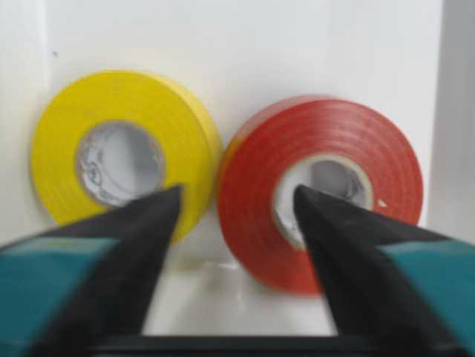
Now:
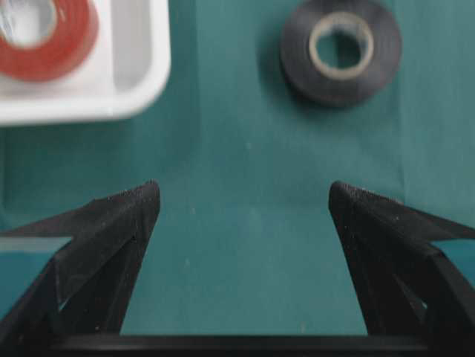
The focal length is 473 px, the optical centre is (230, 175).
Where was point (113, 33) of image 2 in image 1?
[432, 196]
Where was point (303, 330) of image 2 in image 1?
out of view
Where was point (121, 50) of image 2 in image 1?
[440, 222]
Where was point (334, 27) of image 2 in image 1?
out of view
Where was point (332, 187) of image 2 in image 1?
on the gripper
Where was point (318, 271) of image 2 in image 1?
out of view
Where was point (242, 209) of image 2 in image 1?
out of view
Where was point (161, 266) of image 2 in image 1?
out of view
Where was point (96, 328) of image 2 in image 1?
on the gripper
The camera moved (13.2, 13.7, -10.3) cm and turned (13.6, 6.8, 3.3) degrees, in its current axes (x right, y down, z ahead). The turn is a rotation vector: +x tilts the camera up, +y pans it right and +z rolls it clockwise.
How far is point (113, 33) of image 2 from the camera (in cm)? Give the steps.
In image 1: (432, 196)
Lens distortion: small
With the camera's turn undone = (432, 196) rotated by (-13.6, -6.8, -3.3) degrees = (378, 298)
Disparity in x = 378 - 113 = 265 px
Pixels from centre = 378 - 230 = 148 px
Depth = (focal length * move right - pixels from centre * move ahead) / disparity = (473 * 13.2 - 148 * (-10.3)) / 265 = (6243.6 - (-1524.4)) / 265 = 7768 / 265 = 29.3 cm
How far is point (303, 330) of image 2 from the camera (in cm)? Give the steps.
In image 1: out of view, so can't triangulate
Depth: about 28.1 cm
